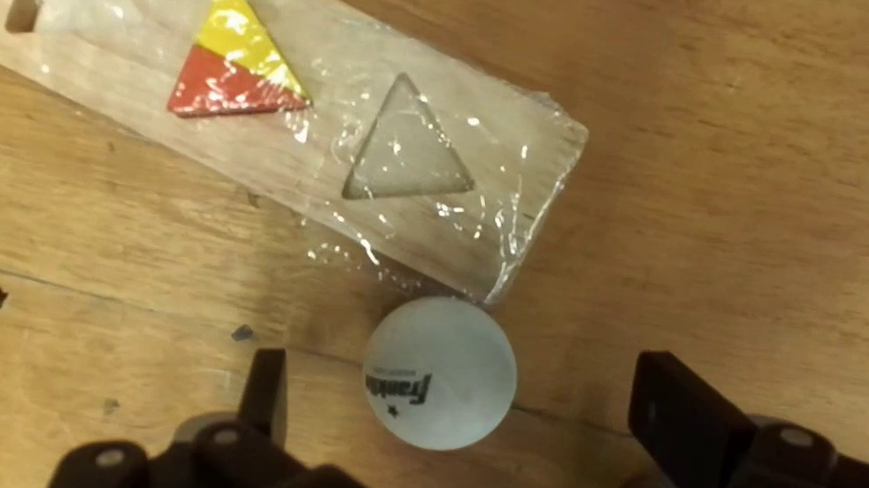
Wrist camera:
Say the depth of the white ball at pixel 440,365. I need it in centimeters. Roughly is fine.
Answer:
Estimated at 15 centimeters.
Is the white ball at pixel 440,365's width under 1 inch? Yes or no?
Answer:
no
